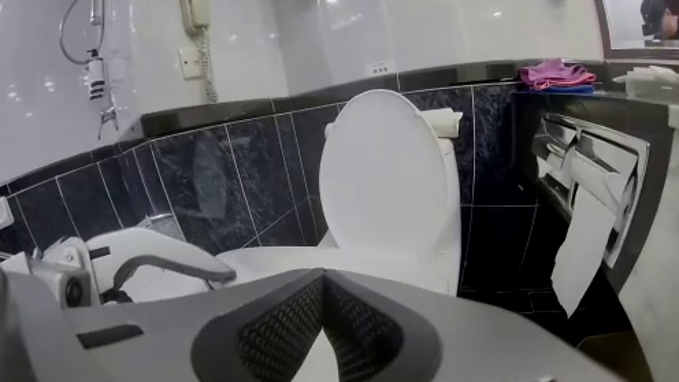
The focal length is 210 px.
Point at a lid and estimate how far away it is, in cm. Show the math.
Position in the image: (383, 167)
Edge pixels: (321, 172), (445, 172)
Size in pixels = 445 - 321 = 124 px
True size ≈ 32.9 cm
Depth = focal length × true size / size in pixels = 210 × 32.9 / 124 = 55.7 cm
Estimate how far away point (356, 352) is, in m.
0.069
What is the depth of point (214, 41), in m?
0.543
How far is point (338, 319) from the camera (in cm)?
8.3
